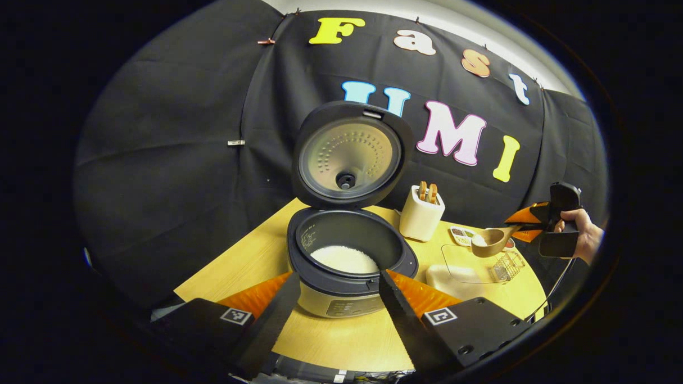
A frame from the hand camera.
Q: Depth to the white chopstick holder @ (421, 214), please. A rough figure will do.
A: approximately 0.57m
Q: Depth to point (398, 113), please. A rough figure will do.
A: approximately 0.75m
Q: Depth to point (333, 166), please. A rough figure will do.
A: approximately 0.36m
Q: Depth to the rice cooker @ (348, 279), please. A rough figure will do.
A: approximately 0.23m
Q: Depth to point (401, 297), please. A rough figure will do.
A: approximately 0.09m
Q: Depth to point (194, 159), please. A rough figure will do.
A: approximately 0.57m
